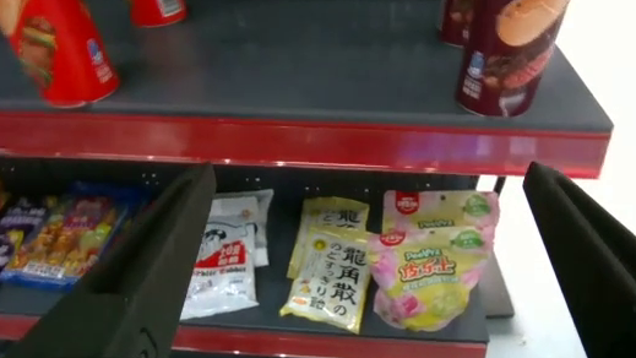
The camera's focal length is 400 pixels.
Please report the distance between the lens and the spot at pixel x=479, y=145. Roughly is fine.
33 centimeters.
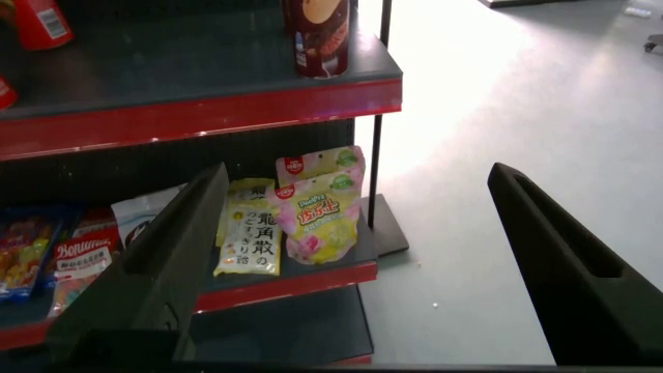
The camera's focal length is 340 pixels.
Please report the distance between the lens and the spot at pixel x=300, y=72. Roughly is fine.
40 centimeters.
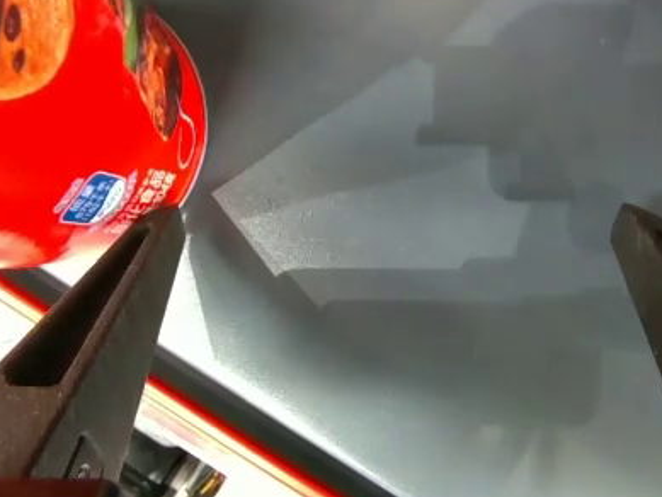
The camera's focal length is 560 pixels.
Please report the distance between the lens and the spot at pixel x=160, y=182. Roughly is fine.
12 centimeters.
